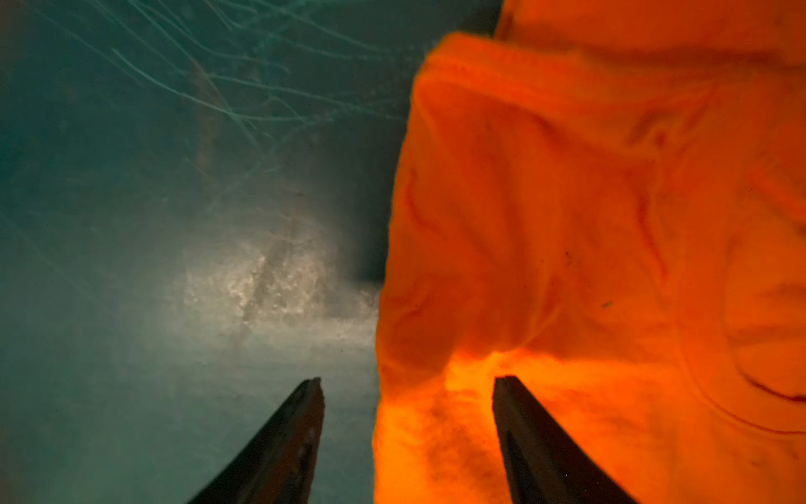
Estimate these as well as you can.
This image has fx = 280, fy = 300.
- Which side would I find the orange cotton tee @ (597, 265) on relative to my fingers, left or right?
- Looks like right.
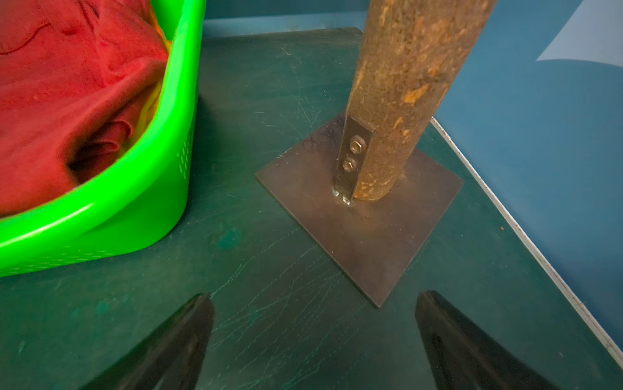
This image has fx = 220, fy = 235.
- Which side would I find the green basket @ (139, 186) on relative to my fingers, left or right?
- Looks like left.
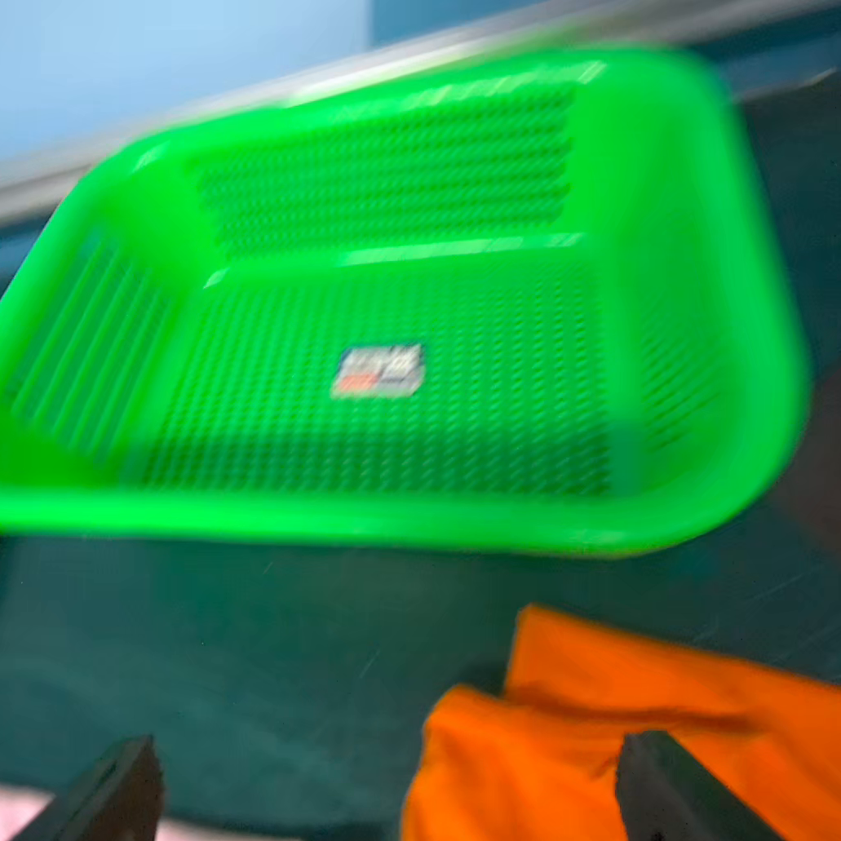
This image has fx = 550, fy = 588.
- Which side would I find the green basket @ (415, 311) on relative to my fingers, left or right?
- Looks like right.
